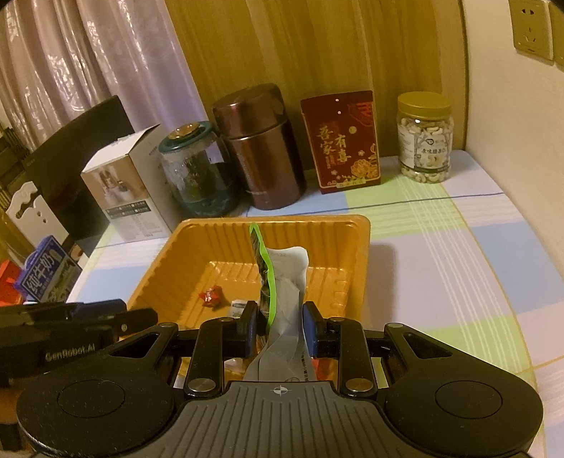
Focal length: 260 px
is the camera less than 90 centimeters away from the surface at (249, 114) yes
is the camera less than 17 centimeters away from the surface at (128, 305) no
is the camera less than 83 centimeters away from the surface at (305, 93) yes
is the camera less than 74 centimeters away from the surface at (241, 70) yes
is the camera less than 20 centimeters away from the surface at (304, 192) no
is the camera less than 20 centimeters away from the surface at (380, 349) yes
